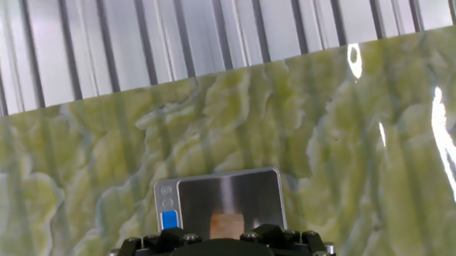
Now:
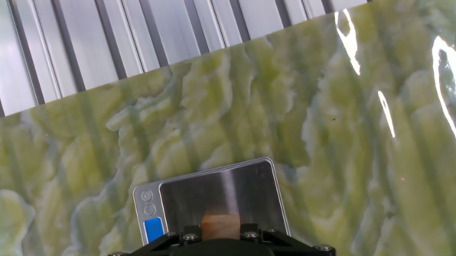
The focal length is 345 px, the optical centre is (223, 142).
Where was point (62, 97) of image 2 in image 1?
[98, 95]
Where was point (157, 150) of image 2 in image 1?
[177, 151]
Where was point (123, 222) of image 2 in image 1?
[142, 211]
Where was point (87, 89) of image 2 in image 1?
[122, 90]
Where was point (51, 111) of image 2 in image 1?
[88, 107]
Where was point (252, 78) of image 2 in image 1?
[268, 95]
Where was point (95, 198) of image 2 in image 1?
[119, 187]
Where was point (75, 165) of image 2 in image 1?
[104, 157]
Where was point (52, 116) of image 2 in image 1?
[88, 111]
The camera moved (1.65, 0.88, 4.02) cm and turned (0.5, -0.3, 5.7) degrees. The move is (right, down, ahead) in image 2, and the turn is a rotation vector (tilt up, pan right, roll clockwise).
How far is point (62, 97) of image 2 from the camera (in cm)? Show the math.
Match in image 1: (98, 95)
Lens distortion: small
With the camera's turn undone = (98, 95) rotated by (-0.5, 0.3, -5.7) degrees = (96, 111)
Disparity in x = 96 − 62 = 34 px
Pixels from centre = 96 − 223 = -127 px
Depth = (focal length × move right − pixels from centre × move ahead) ÷ disparity = (345 × 1.65 − (-127) × 4.02) ÷ 34 = (569.25 − (-510.54)) ÷ 34 = 1079.79 ÷ 34 = 31.8 cm
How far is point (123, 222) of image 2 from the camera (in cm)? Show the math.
Match in image 1: (142, 211)
Lens distortion: small
With the camera's turn undone = (142, 211) rotated by (-0.5, 0.3, -5.7) degrees = (151, 222)
Disparity in x = 151 − 123 = 28 px
Pixels from centre = 151 − 223 = -72 px
Depth = (focal length × move right − pixels from centre × move ahead) ÷ disparity = (345 × 1.65 − (-72) × 4.02) ÷ 28 = (569.25 − (-289.44)) ÷ 28 = 858.69 ÷ 28 = 30.7 cm
